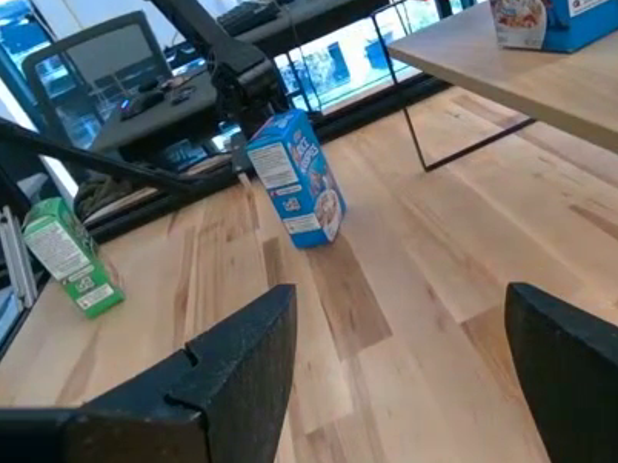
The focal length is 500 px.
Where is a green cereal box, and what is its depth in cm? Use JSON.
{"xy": [59, 239], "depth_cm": 51.3}
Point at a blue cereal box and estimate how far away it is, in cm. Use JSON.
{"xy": [286, 157], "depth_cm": 46.2}
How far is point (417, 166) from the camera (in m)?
0.590
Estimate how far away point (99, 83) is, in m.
1.709
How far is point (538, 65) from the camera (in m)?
0.299
